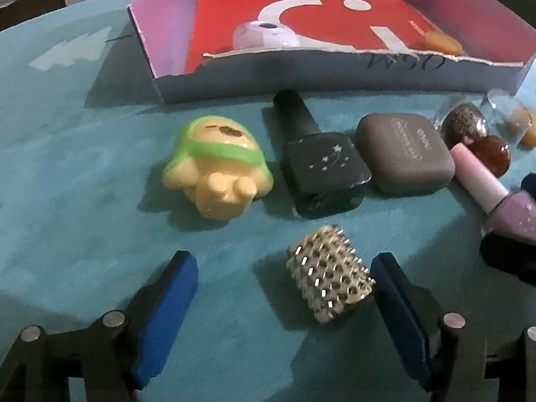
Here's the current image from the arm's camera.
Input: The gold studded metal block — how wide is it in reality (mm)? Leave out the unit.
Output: 23
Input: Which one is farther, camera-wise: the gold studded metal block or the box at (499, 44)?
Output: box
